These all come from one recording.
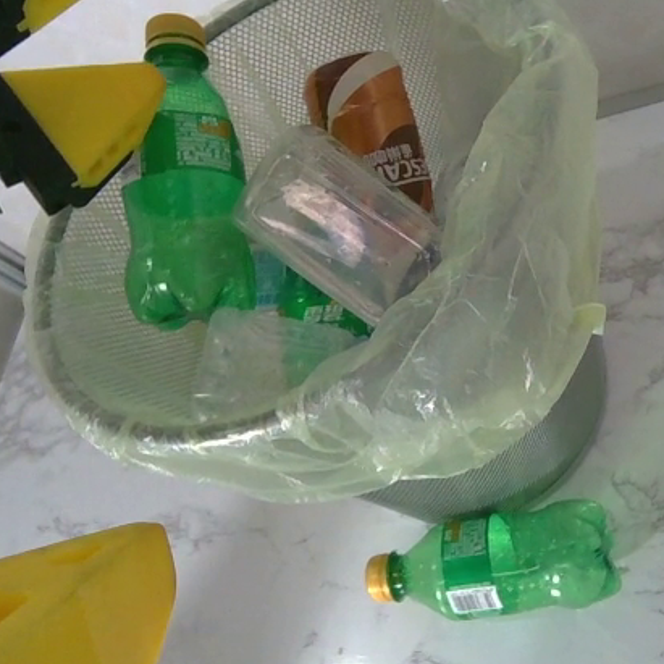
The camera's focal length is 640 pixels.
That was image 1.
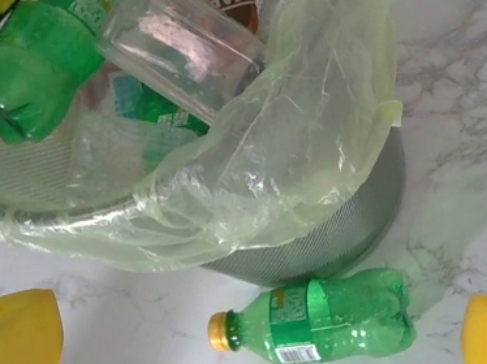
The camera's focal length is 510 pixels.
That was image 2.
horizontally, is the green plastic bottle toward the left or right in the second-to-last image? right
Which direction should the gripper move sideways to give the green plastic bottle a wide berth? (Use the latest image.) left
